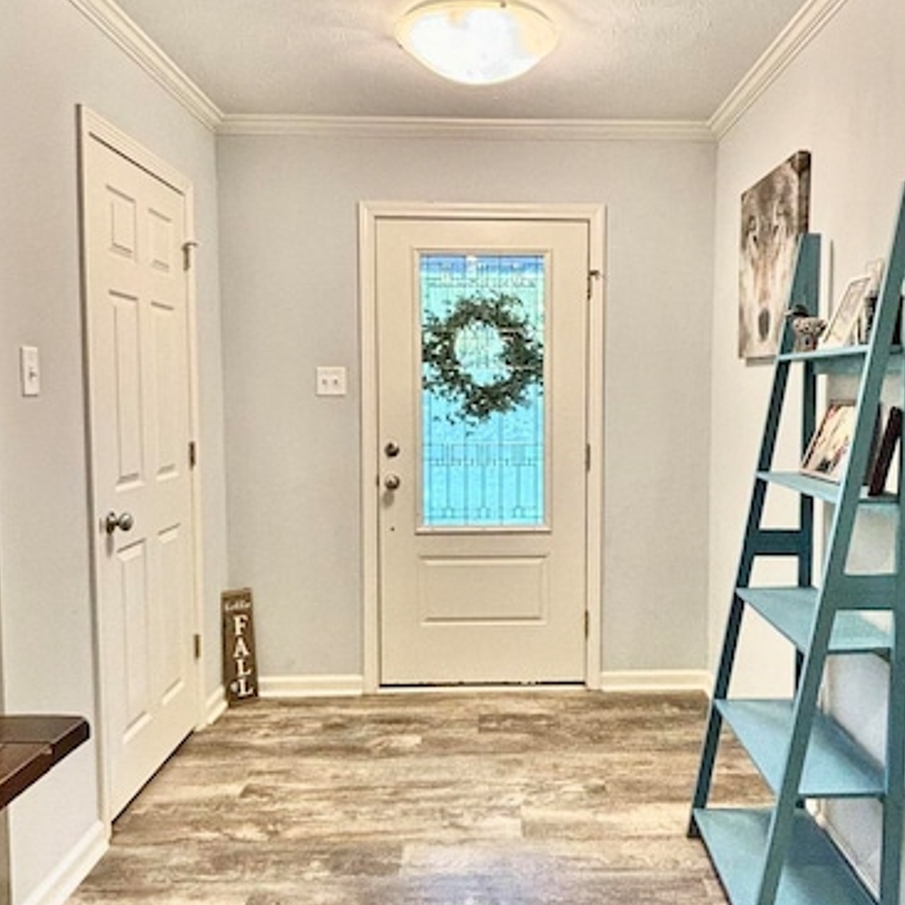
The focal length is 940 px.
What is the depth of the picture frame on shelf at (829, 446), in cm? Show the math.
Opposite edges: (842, 403), (820, 477)
Physical size ≈ 18.6 cm
Apparent size = √((842 - 820)² + (477 - 403)²) = 77 px
Distance from the camera = focal length · physical size / apparent size = 940 · 18.6 / 77 = 227.1 cm
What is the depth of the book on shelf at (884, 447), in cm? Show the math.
Opposite edges: (899, 409), (870, 498)
Physical size ≈ 19.8 cm
Apparent size = √((899 - 870)² + (498 - 409)²) = 94 px
Distance from the camera = focal length · physical size / apparent size = 940 · 19.8 / 94 = 198.0 cm
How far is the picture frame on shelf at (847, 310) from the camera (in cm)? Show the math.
Opposite edges: (871, 268), (848, 347)
Physical size ≈ 19.2 cm
Apparent size = √((871 - 848)² + (347 - 268)²) = 82 px
Distance from the camera = focal length · physical size / apparent size = 940 · 19.2 / 82 = 220.1 cm
